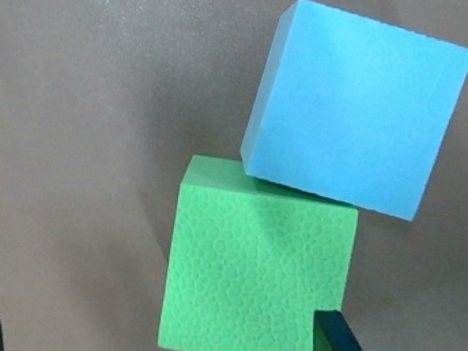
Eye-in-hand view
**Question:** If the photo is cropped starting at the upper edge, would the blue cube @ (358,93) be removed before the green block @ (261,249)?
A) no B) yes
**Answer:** B) yes

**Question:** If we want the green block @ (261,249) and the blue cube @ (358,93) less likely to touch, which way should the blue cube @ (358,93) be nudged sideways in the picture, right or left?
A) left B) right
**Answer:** B) right

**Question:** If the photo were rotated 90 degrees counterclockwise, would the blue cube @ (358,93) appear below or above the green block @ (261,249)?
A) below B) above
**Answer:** B) above

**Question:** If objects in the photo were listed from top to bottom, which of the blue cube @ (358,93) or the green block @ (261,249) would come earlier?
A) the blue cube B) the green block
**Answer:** A) the blue cube

